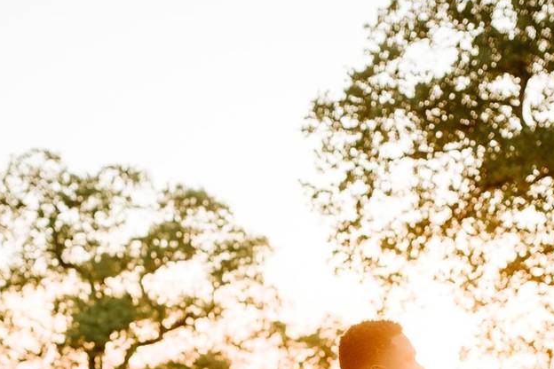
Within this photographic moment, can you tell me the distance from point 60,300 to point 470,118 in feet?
66.4

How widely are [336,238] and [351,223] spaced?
45 cm

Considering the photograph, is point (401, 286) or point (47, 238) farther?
point (47, 238)

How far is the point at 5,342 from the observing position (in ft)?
99.8

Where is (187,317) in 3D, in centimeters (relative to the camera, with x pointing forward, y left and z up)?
(3068, 369, -549)

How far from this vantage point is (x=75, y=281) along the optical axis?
3058cm

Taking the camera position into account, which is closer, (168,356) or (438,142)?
(438,142)

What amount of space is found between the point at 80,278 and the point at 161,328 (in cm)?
392

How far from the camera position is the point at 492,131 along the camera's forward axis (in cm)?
1406

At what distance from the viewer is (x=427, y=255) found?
614 inches

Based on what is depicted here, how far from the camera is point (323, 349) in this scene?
2934 centimetres

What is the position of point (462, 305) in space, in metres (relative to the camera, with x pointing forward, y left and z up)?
(15.26, -3.81, -2.49)

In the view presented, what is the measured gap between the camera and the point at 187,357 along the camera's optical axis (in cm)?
3028

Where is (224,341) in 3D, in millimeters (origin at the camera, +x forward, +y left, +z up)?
(30552, 2175, -6481)

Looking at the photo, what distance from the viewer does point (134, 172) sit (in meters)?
31.6

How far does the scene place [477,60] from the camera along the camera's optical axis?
14079 millimetres

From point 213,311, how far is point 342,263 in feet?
52.4

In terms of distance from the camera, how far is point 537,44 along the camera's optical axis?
13.7 meters

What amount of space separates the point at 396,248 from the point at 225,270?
647 inches

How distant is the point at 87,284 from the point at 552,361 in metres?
20.6

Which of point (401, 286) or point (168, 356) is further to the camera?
point (168, 356)
